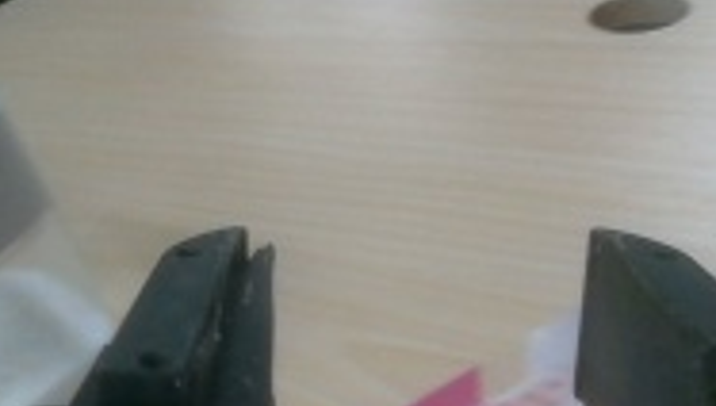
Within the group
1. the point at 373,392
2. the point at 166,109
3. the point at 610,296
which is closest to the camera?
the point at 610,296

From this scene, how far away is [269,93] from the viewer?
45.4cm

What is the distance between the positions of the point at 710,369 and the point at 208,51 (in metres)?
0.478

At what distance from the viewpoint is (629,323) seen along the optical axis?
0.088 m

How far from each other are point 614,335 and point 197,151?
34.4 cm

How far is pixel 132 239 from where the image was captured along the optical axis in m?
0.362

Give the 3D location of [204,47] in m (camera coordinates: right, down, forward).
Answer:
(-0.097, -0.097, 0.527)

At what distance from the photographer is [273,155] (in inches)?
15.53

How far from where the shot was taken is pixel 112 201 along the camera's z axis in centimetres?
39.3

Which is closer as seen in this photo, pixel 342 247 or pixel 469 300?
pixel 469 300

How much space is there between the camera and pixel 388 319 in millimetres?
283

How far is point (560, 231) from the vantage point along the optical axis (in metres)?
0.303

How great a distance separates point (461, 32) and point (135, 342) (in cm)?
41.3

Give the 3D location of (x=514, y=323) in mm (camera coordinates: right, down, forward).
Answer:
(51, 39, 269)

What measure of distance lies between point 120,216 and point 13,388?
131 millimetres

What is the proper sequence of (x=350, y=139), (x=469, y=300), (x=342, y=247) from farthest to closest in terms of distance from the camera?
(x=350, y=139), (x=342, y=247), (x=469, y=300)

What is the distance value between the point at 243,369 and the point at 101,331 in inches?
8.47

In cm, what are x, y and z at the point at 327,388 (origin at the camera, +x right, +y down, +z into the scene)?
(-1.0, 5.9, 26.2)

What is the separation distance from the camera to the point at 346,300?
0.297m

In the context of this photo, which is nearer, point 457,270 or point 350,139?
point 457,270

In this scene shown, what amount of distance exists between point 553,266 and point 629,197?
47 mm

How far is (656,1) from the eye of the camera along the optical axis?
44.3 cm
